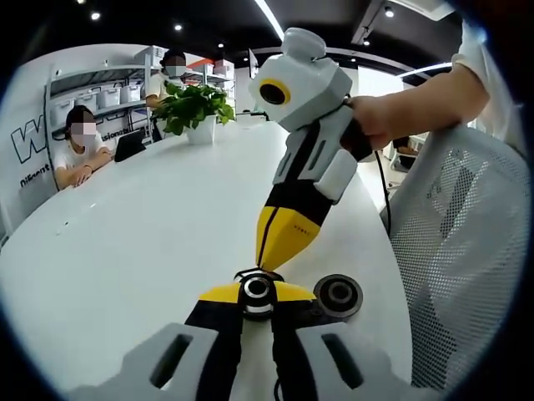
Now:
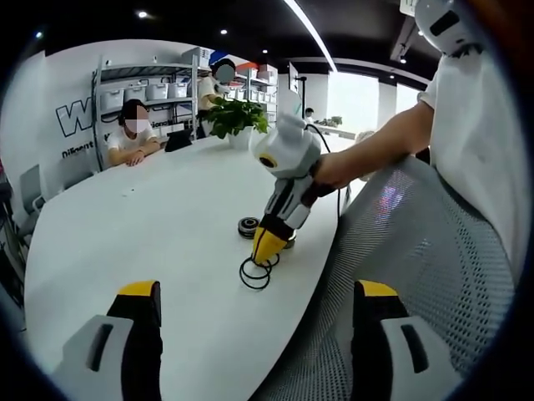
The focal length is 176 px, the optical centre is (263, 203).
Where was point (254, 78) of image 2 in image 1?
[210, 74]
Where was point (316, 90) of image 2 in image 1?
hidden
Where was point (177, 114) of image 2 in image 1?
[132, 121]
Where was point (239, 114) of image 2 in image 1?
[197, 101]
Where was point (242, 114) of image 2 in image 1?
[201, 101]
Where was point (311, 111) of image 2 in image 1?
hidden
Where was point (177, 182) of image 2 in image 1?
[119, 202]
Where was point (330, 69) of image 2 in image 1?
hidden
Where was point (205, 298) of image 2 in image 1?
out of view
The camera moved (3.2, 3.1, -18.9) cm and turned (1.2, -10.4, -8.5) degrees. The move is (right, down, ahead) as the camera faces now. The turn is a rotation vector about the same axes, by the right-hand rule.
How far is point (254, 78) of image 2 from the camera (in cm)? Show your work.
In image 1: (210, 74)
Lens distortion: too large to triangulate
Depth ≈ 331.8 cm
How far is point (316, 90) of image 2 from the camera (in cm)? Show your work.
In image 1: hidden, so can't triangulate
Depth ≈ 476.2 cm
